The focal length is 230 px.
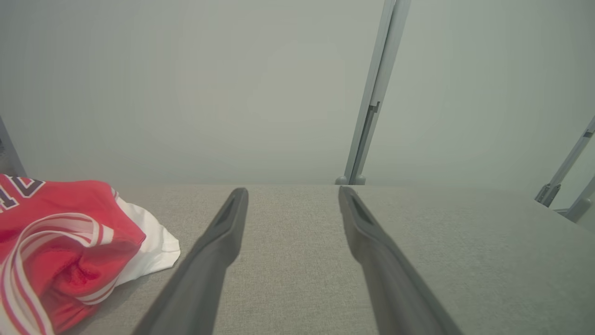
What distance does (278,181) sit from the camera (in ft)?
2.494

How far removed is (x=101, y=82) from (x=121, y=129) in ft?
0.393

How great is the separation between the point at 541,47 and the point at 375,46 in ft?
1.901

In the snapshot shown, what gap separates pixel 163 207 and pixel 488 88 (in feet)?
3.228

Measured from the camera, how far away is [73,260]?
0.195 m

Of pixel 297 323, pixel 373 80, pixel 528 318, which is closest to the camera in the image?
pixel 297 323

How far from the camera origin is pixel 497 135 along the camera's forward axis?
0.827 m

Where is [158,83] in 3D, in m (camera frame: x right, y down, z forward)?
(-0.350, -0.237, 0.561)

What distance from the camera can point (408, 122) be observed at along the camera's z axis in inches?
29.61

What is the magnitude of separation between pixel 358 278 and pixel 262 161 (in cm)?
51.4

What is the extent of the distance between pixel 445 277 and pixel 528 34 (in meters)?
0.856

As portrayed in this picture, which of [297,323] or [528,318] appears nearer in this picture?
[297,323]

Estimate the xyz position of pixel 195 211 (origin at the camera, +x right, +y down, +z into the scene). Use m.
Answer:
(-0.164, 0.053, 0.363)

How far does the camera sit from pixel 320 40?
1.921 feet

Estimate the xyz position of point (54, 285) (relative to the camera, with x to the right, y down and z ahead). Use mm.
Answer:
(-211, 93, 183)

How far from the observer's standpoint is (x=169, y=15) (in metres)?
0.499

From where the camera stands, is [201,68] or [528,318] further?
[201,68]

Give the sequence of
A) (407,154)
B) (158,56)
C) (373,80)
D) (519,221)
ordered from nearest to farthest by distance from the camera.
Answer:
(519,221) → (158,56) → (373,80) → (407,154)

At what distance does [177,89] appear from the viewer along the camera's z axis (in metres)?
0.577

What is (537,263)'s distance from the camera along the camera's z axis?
33.2 cm

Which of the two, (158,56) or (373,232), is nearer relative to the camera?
(373,232)

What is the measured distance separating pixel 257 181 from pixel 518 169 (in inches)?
42.27

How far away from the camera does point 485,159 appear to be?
877mm
